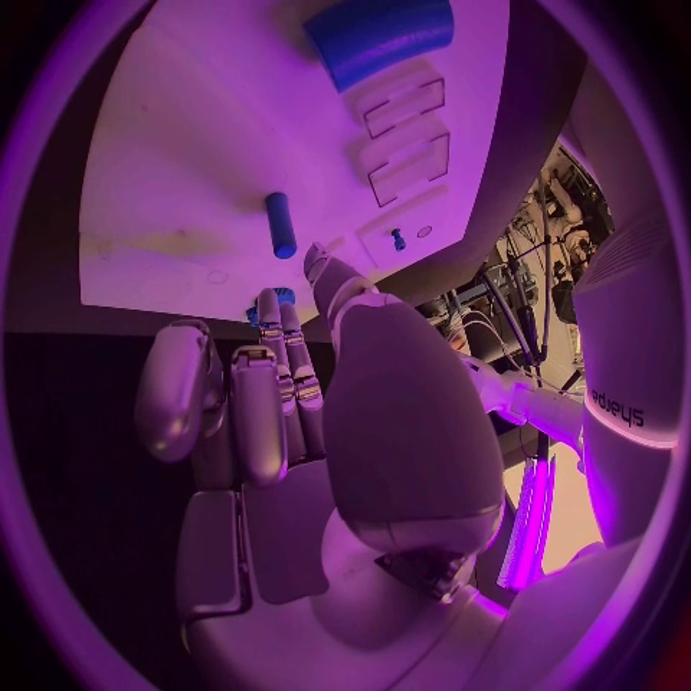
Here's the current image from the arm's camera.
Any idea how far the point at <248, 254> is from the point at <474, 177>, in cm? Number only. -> 25.6
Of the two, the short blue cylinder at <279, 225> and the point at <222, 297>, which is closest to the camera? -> short blue cylinder at <279, 225>
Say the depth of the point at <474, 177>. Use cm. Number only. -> 15.8
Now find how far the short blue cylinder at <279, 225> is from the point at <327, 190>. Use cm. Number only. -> 5.7
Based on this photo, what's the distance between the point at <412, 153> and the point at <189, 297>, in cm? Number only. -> 25.0
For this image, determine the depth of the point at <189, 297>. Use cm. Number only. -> 18.5
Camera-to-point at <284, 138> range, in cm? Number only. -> 9.1
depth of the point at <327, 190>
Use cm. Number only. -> 14.1
